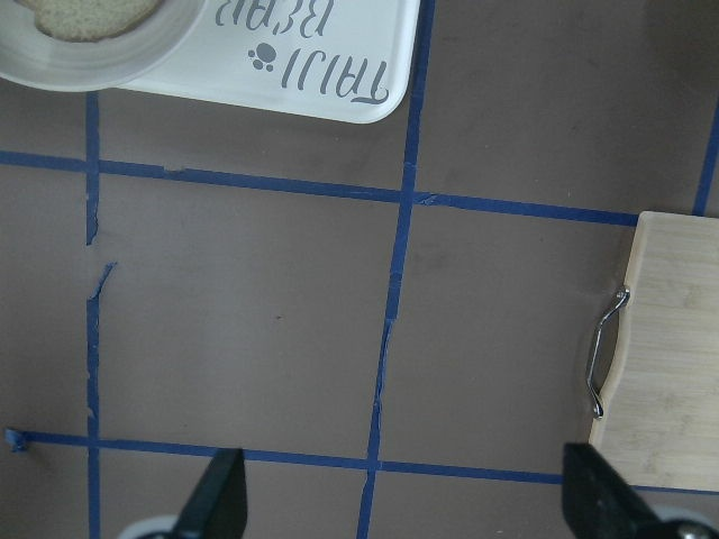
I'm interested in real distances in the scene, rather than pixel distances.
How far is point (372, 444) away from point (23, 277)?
32.0cm

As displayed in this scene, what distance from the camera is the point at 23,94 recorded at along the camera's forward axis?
391 mm

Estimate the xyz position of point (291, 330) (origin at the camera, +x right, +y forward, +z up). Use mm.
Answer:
(-59, 436, -51)

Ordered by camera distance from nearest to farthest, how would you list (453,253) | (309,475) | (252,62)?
(252,62)
(453,253)
(309,475)

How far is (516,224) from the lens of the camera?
1.379ft

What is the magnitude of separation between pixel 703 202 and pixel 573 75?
15.0cm

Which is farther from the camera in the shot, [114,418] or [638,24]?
[114,418]

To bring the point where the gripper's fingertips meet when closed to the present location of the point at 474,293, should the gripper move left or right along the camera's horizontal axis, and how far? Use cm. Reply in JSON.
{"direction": "right", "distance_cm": 8.2}

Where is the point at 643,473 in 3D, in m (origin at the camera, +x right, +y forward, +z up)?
(0.245, 0.454, -0.178)

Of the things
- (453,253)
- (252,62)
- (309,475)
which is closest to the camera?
(252,62)

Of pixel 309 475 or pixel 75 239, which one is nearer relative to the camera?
pixel 75 239

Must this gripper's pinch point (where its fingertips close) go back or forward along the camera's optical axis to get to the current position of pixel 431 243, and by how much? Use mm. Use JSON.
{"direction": "forward", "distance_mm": 262}

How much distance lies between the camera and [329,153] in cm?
40.5

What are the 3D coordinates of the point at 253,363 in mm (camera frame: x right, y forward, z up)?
(-92, 441, -79)

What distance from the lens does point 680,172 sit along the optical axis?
0.414 meters

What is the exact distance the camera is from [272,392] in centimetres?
44.7

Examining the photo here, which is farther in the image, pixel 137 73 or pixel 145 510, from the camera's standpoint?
pixel 145 510

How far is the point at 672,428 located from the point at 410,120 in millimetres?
341

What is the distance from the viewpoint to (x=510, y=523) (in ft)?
1.578

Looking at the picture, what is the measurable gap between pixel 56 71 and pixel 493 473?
1.580 ft

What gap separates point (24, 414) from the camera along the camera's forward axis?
44.4 centimetres

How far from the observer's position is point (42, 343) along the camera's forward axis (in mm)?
429

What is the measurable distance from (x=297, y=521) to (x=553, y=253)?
32.9 cm

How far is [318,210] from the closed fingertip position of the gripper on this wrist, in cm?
27.9

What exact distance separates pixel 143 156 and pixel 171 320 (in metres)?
0.132

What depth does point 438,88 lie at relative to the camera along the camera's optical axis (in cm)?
39.6

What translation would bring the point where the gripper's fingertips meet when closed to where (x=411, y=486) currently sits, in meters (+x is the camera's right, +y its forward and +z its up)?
(0.033, 0.311, -0.138)
